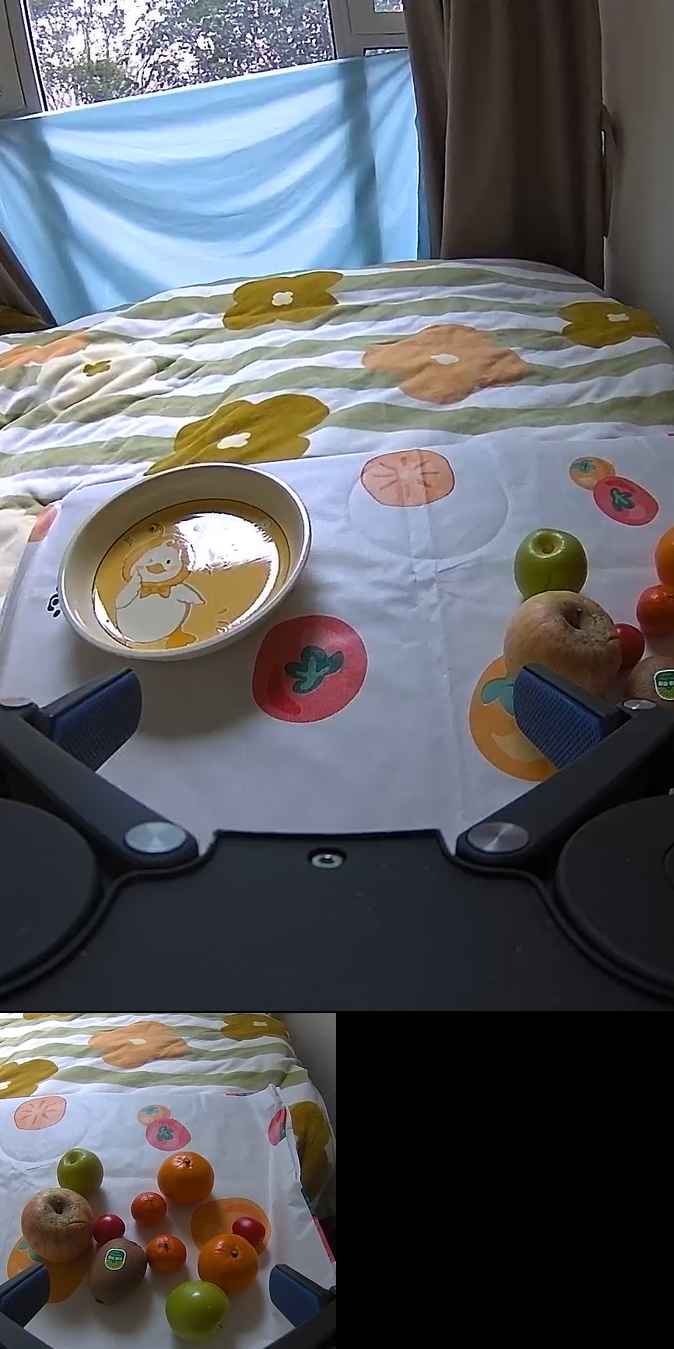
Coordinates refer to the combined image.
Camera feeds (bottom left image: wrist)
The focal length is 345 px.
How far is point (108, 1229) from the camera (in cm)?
34.1
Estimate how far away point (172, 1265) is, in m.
0.320
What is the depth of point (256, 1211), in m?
0.382
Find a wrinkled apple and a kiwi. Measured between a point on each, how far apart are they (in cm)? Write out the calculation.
Wrinkled apple: at (56, 1223), depth: about 30.1 cm
Kiwi: at (118, 1270), depth: about 29.7 cm
Difference in the image plane: about 6.9 cm
Depth difference = 30.1 - 29.7 = 0.4 cm
Straight-line distance = sqrt(difference in the image plane^2 + depth difference^2) = sqrt(6.9^2 + 0.4^2) = 6.9 cm
